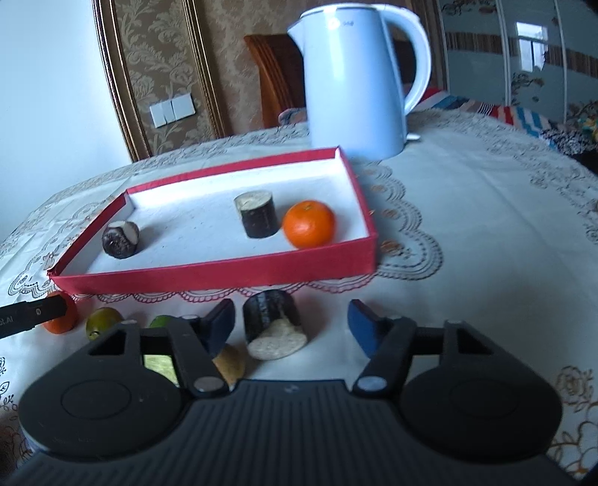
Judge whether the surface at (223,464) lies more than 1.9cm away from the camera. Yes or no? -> yes
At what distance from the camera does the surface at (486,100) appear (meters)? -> 2.438m
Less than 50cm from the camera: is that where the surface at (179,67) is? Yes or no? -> no
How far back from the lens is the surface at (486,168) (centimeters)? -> 30.2cm
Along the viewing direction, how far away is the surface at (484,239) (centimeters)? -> 19.8cm
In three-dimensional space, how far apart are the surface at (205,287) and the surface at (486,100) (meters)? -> 3.700m
